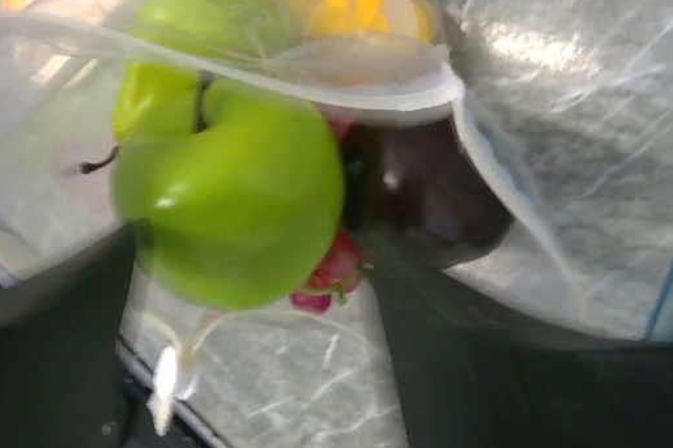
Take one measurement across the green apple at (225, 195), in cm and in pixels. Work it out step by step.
Physical span ≈ 6.7 cm
Edge pixels: (196, 302), (255, 89)
Span in pixels = √((255 − 196)² + (302 − 89)²) = 221 px
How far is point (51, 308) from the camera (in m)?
0.085
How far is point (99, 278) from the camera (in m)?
0.106
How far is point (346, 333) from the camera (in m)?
0.315
